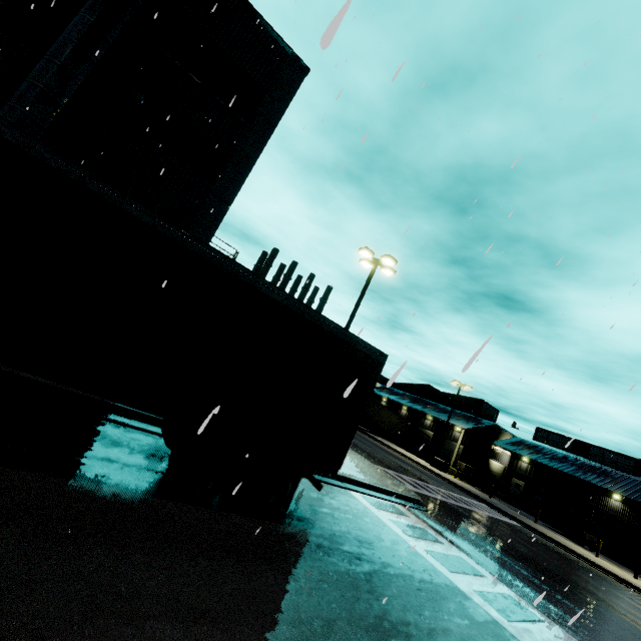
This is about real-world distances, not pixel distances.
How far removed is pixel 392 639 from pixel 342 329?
193 inches

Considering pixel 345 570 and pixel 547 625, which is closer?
pixel 345 570

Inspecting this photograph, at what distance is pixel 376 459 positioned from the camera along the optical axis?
21.8 m

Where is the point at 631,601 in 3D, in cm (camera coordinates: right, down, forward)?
(1442, 1303, 1486)

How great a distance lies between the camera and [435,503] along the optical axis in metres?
16.0

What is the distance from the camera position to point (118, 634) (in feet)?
9.25

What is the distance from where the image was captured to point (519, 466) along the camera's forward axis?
42500mm

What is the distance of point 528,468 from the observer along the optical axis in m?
41.6

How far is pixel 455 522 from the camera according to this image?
13844mm

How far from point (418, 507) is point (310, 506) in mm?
7247

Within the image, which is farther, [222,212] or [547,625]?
[222,212]

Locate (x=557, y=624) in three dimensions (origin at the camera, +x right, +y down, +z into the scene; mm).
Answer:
(5783, 7421, 7824)

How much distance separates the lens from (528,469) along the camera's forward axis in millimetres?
41594

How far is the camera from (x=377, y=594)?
5387 mm

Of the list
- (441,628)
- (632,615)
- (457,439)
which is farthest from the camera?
(457,439)

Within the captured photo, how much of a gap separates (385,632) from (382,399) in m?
55.5

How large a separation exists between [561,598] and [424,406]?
37.4 m

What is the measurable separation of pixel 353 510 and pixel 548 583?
8.23m

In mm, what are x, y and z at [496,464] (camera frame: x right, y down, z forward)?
(23240, 19003, 42375)

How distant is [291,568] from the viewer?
16.4 ft

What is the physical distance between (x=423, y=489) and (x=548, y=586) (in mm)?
8042

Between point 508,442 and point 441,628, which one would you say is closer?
point 441,628

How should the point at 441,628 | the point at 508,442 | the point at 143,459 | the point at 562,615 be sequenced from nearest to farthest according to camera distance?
1. the point at 441,628
2. the point at 143,459
3. the point at 562,615
4. the point at 508,442
